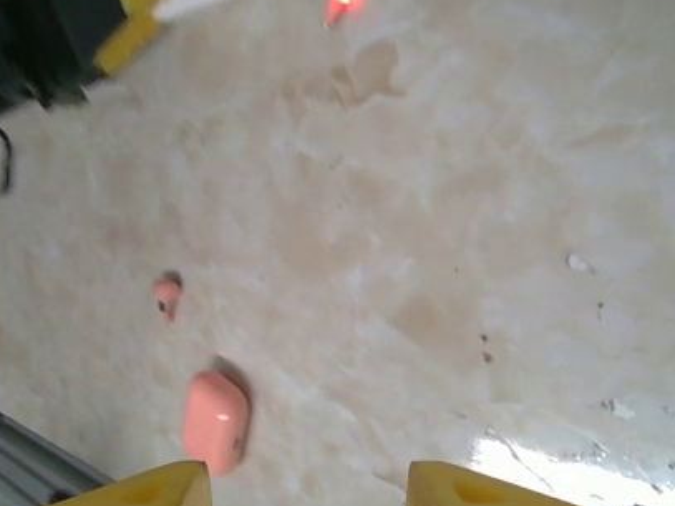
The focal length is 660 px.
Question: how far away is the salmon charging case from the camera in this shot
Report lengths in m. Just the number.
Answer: 0.37

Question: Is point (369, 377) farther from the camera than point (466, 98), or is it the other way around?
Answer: point (369, 377)

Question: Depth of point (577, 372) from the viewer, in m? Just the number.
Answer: 0.25

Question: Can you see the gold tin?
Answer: Nope

